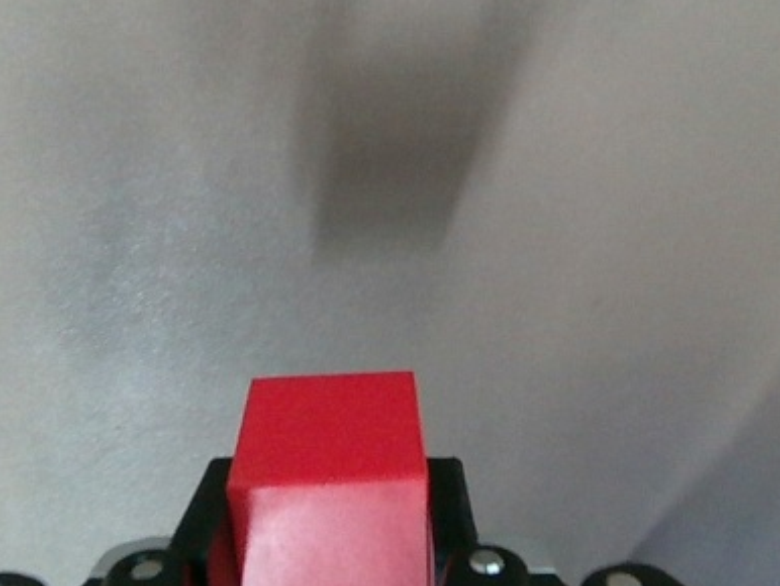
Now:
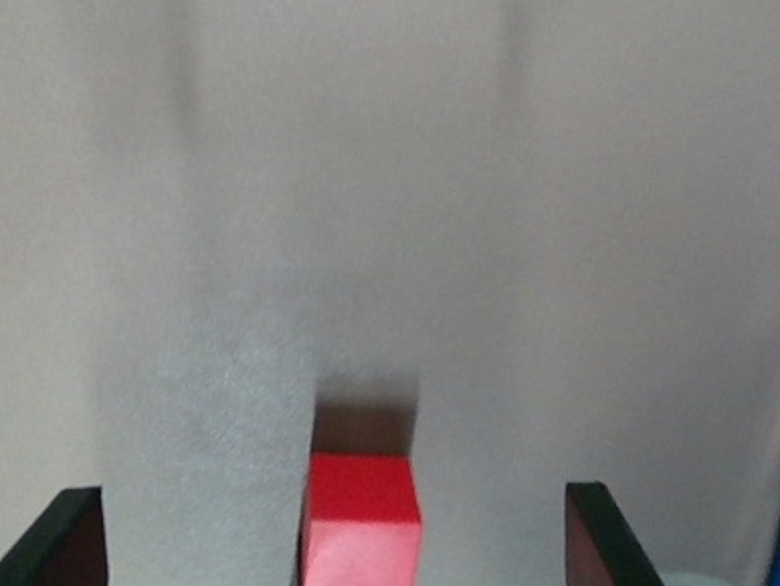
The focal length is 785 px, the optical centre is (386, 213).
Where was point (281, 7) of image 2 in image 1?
[114, 391]
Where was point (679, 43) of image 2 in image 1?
[494, 463]
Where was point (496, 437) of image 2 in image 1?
out of view
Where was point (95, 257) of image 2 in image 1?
out of view
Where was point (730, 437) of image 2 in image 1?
out of view
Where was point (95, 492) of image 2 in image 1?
on the gripper
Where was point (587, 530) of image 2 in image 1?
on the gripper
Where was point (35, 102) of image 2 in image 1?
out of view
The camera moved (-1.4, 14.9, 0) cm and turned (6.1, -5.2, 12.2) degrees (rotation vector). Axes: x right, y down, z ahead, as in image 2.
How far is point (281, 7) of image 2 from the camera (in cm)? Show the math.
In image 1: (114, 391)
Lens distortion: small
Without the rotation = (114, 391) rotated by (-6.1, 5.2, -12.2) degrees = (236, 522)
Disparity in y = 522 - 7 = 515 px
Pixels from centre = 522 - 213 = 309 px
Depth = (focal length · move down - pixels from centre · move ahead) / disparity = (785 · 14.9 - 309 · 0) / 515 = (11696.5 - 0) / 515 = 11696.5 / 515 = 22.7 cm
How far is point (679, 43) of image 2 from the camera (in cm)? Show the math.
In image 1: (494, 463)
Lens distortion: small
Without the rotation = (494, 463) rotated by (-6.1, 5.2, -12.2) degrees = (636, 526)
Disparity in y = 526 - 43 = 483 px
Pixels from centre = 526 - 213 = 313 px
Depth = (focal length · move down - pixels from centre · move ahead) / disparity = (785 · 14.9 - 313 · 0) / 483 = (11696.5 - 0) / 483 = 11696.5 / 483 = 24.2 cm
